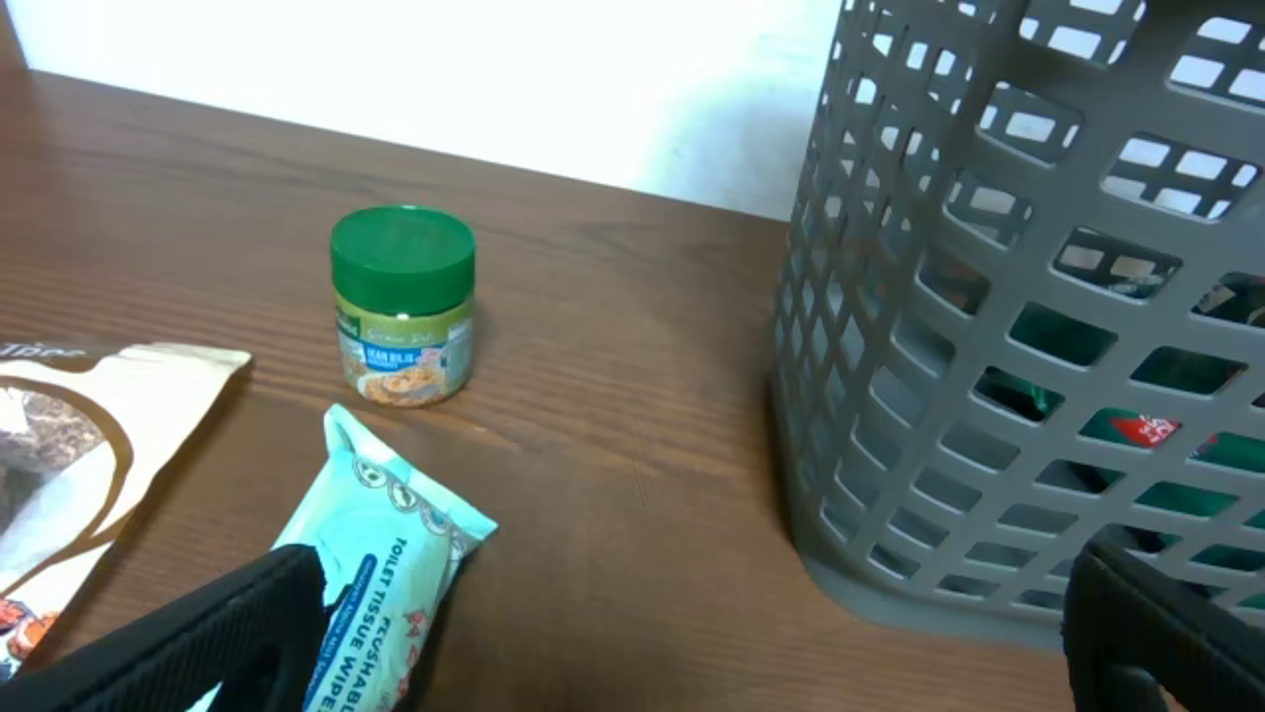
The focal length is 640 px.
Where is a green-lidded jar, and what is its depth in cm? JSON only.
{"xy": [402, 246], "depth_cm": 29.7}
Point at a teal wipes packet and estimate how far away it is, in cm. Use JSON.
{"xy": [392, 531], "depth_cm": 22.4}
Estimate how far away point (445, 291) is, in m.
0.299
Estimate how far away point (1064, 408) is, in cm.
18.4
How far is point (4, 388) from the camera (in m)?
0.246
